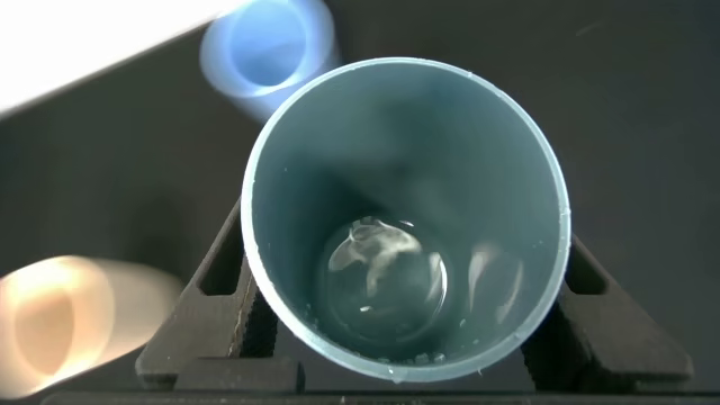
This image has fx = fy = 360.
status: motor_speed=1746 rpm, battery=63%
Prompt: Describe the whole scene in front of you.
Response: You are looking down into a teal cup held between your dark gripper fingers, with shiny reflections and what look like droplets inside it. Behind it on a dark surface are a blurry light blue cup near the top and a blurry cream-beige cup at the lower left. A bright white area fills the upper left corner.

Prompt: So how far away from us is the spot at pixel <698, 153> in this picture in centimetres?
Response: The distance from the camera to the spot at pixel <698, 153> is 28.5 cm.

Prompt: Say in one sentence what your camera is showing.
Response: A teal cup is held between two dark gripper fingers, with a blue cup and a cream-beige cup blurred on the dark surface behind it.

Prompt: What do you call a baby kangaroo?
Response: A joey

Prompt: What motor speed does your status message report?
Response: The motor speed is reported as 1746 rpm.

Prompt: Estimate the camera's range to the cream-beige cup at <56, 321>. I need it in centimetres.
Response: The z-distance from the camera to the cream-beige cup at <56, 321> is 24.4 cm.

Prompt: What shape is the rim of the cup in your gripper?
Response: Round, like a circle

Prompt: Which of the spot at pixel <532, 25> and the spot at pixel <663, 314> is the camera farther from?
Response: Depth comparison of the spot at pixel <532, 25> and the spot at pixel <663, 314>: the farther is the spot at pixel <532, 25>.

Prompt: If you stretched a string from the cream-beige cup at <56, 321> straight to the spot at pixel <532, 25>, how long would it be in centimetres?
Response: Between the cream-beige cup at <56, 321> and the spot at pixel <532, 25>, the distance is 44.5 cm.

